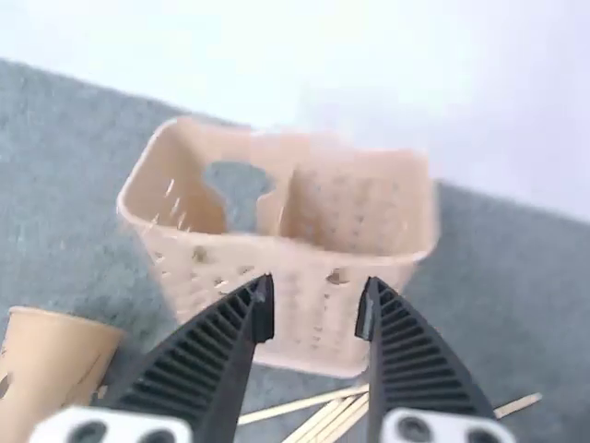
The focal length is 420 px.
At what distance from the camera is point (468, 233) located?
1.226ft

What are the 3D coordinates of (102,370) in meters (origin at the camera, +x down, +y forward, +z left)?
(0.110, 0.302, 0.135)

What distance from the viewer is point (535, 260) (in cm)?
36.0

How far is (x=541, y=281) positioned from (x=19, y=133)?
51.8 cm

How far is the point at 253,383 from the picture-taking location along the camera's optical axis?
1.033ft

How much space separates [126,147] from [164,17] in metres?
0.132

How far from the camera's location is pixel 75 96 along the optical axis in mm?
462

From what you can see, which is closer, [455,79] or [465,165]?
[455,79]

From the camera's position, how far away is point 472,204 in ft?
1.277

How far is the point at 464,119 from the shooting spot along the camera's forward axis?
346 millimetres

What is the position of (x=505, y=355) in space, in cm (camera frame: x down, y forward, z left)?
(10.6, 32.1, -16.4)

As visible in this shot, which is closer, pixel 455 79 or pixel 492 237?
pixel 455 79

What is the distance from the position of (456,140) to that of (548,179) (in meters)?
0.086

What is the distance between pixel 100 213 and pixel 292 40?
230 mm

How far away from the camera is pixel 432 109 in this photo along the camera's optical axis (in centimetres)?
34.8

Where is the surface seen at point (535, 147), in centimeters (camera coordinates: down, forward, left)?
(-5.7, 34.3, -19.9)

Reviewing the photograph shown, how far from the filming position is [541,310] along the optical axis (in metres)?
0.339

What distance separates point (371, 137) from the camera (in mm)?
397

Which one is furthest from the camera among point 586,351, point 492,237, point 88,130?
point 88,130

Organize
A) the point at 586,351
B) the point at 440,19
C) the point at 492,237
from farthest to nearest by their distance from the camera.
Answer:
the point at 492,237 > the point at 586,351 > the point at 440,19

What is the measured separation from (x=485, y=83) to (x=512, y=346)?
201mm

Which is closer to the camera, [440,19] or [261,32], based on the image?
[440,19]

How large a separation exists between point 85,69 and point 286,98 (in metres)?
0.236
